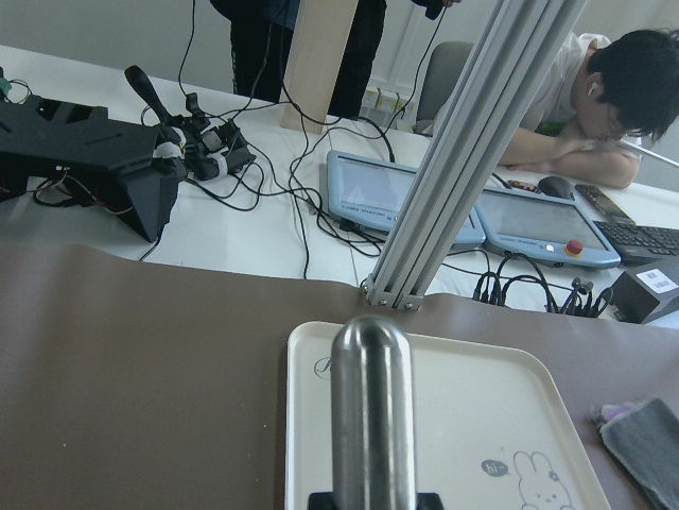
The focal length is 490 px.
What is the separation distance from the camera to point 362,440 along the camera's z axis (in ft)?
0.371

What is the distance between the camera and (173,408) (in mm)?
417

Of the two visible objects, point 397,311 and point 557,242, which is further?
point 557,242

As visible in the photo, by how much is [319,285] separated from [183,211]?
1.066 feet

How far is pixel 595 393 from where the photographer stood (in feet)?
1.895

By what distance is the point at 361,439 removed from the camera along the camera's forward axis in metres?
0.113

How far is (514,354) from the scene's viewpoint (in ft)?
1.894

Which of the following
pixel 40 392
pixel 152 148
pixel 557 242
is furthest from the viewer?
pixel 557 242

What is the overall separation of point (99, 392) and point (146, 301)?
0.109 meters

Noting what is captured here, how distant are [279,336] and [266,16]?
3.198ft

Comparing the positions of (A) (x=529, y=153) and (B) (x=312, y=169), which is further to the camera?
(A) (x=529, y=153)

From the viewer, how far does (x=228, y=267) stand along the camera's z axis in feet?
2.384

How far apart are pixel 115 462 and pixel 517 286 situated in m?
0.699

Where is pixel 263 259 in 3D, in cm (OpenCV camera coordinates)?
(-11.8, 0.3, 76.0)

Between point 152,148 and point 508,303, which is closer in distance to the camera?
point 152,148

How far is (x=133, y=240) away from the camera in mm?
710

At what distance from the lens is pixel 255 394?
449 mm

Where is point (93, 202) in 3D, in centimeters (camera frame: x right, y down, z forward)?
(-36.4, -8.2, 73.0)

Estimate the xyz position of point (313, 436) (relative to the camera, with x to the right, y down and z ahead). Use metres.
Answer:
(-0.023, 0.156, 0.433)

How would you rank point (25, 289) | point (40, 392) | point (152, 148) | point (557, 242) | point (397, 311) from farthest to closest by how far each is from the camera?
point (557, 242) > point (152, 148) > point (397, 311) > point (25, 289) > point (40, 392)

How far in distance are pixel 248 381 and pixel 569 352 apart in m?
0.407

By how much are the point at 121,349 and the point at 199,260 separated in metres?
0.284

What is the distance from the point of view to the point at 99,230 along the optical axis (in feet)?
2.313
